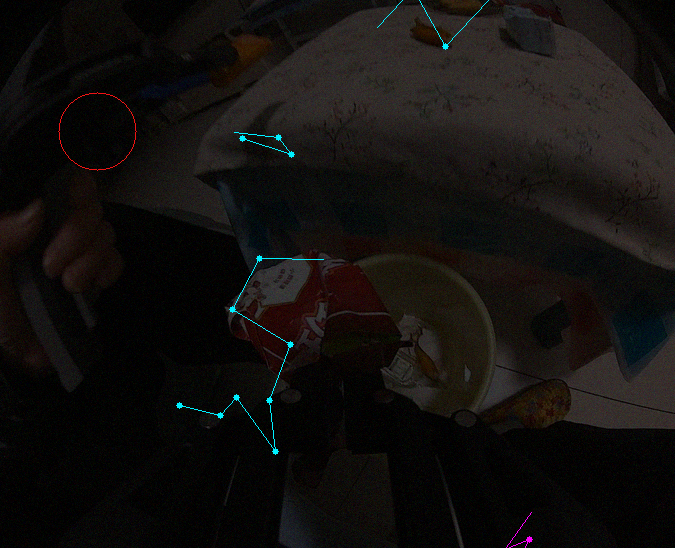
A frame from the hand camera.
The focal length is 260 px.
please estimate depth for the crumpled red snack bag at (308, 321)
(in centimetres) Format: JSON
{"result_cm": 11.9}
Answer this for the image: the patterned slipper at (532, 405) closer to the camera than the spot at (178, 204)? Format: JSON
{"result": true}
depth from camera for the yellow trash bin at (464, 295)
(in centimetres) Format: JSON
{"result_cm": 24.8}
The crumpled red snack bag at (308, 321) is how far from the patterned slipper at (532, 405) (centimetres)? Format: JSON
{"result_cm": 40.7}
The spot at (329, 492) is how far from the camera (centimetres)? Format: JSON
{"result_cm": 40.6}
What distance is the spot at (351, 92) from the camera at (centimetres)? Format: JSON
{"result_cm": 14.8}
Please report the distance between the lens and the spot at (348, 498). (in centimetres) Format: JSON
{"result_cm": 39.0}
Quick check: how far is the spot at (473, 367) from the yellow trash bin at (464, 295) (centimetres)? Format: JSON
{"result_cm": 9.6}
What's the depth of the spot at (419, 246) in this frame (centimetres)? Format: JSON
{"result_cm": 26.5}
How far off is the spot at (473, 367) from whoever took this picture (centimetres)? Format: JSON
{"result_cm": 27.0}
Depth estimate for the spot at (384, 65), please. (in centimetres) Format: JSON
{"result_cm": 16.1}
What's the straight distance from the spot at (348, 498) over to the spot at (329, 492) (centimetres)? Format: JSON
{"result_cm": 4.2}
